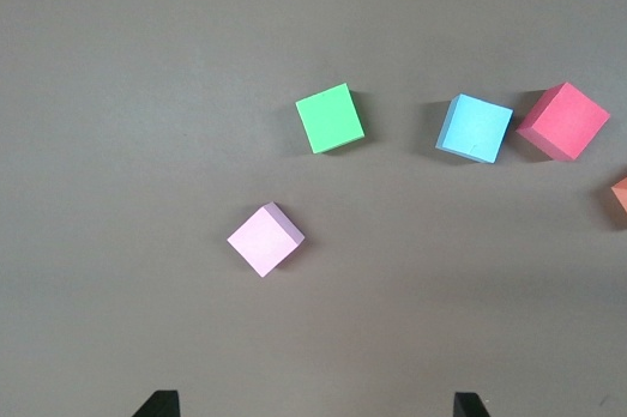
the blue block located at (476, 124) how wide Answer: roughly 65 mm
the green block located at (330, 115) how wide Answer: roughly 60 mm
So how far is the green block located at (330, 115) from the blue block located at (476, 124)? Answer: 161 mm
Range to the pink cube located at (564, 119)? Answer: Approximately 502 mm.
